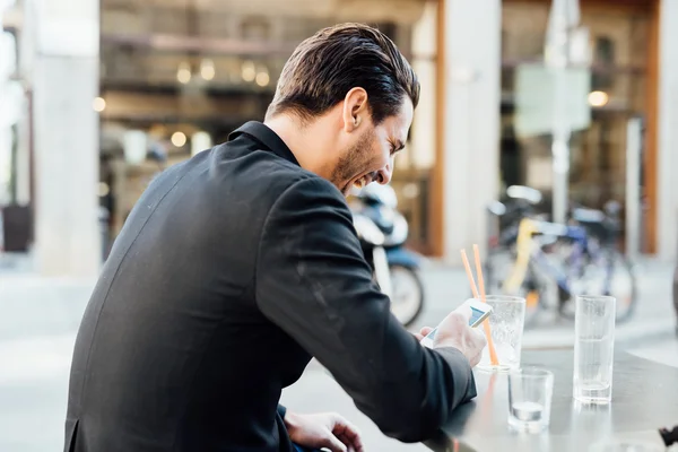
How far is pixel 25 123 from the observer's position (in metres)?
18.2

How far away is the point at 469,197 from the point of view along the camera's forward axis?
42.4ft

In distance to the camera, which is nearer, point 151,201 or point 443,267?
point 151,201

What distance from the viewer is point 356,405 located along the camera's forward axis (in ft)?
4.23

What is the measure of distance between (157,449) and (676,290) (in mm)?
3610

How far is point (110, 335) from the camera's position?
1394mm

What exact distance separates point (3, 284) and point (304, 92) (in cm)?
1013

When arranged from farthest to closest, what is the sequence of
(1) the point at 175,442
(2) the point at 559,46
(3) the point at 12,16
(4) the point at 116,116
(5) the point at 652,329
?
(3) the point at 12,16, (4) the point at 116,116, (2) the point at 559,46, (5) the point at 652,329, (1) the point at 175,442

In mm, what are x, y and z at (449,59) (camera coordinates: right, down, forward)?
(1707, -2583, 12992)

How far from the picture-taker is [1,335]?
6.85 metres

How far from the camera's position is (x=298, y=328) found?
1.25m

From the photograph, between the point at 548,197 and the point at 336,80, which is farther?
the point at 548,197

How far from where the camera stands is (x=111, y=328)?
1.40 meters

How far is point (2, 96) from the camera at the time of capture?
1986cm

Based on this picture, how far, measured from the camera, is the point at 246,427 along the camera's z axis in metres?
1.35

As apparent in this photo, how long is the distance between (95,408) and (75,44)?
428 inches

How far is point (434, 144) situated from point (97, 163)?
16.9ft

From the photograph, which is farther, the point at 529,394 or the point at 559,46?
the point at 559,46

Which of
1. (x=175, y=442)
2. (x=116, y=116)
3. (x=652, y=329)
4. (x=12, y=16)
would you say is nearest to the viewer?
(x=175, y=442)

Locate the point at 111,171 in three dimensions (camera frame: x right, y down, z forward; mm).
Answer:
(-3304, -795, 12164)

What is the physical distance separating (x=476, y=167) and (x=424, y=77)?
168cm

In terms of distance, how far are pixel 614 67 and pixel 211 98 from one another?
7059 mm

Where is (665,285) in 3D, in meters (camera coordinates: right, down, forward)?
(4.12, 0.75, 10.59)
